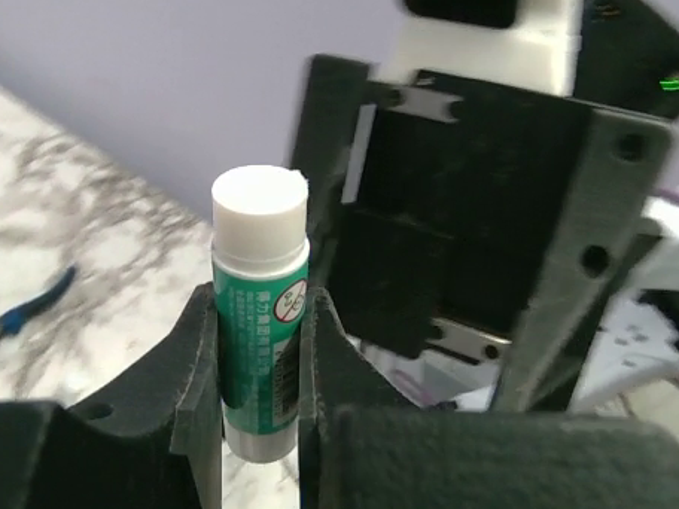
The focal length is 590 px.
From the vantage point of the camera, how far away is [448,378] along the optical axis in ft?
2.898

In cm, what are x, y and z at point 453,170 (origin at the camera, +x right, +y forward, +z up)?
(3.7, 19.4, 2.8)

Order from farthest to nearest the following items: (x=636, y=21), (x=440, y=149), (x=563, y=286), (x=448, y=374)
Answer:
(x=448, y=374), (x=636, y=21), (x=440, y=149), (x=563, y=286)

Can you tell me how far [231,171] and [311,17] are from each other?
0.611m

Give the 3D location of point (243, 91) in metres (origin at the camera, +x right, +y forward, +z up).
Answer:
(-0.121, 0.720, 0.205)

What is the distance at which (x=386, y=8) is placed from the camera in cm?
64.9

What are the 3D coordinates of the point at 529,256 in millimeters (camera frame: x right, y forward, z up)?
(60, 192, -1)

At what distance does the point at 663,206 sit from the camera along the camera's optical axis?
367 mm

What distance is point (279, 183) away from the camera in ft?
0.358

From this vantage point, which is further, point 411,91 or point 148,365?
point 411,91

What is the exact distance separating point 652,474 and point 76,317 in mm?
598

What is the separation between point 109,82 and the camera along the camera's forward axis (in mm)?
737

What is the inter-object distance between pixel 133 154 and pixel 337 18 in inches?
13.24

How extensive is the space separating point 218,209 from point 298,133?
0.091 meters

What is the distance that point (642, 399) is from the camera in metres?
2.849

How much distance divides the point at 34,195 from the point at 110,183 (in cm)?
10.9

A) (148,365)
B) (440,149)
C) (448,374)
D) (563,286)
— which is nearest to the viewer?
(148,365)

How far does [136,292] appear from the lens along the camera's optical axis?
2.071 feet

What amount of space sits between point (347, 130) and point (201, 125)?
61.0cm

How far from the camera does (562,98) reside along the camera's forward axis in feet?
0.575

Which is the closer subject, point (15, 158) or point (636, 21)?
point (636, 21)

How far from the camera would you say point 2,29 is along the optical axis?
28.24 inches

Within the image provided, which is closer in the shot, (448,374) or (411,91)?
(411,91)
